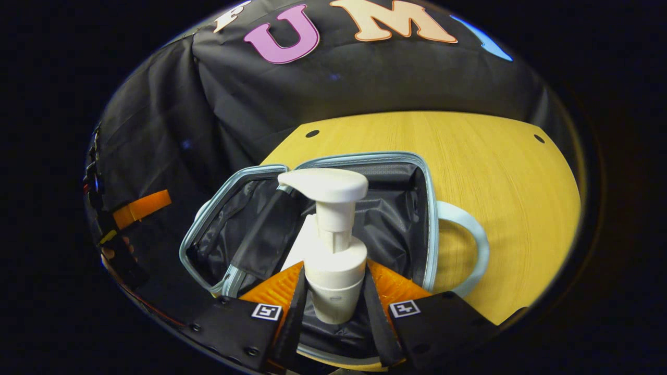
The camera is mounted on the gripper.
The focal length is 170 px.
[request] If I'm looking through this camera, how far away is the white pump bottle at <333, 245>? [centimeters] A rough figure will do.
[reply] 10 centimeters
[request] Estimate the distance from the camera to the open suitcase at <424, 208>. [centimeters] A rough figure will do.
[reply] 19 centimeters
[request] Along the viewing direction, how far away is point <278, 103>? [centimeters] A rough figure will do.
[reply] 62 centimeters
[request] From where the camera sits, does point <404, 82> lie nearer than point <375, 93>?
[reply] yes
[request] What's the length of the vector from the white pump bottle at <333, 245> to the open suitcase at <424, 208>? [centimeters] A rough figure will do.
[reply] 15 centimeters
[request] Camera distance of point <394, 125>? [centimeters] A rough figure will do.
[reply] 48 centimeters
[request] Estimate how far from the lens point <473, 188> is. [centimeters] A rough figure will do.
[reply] 24 centimeters
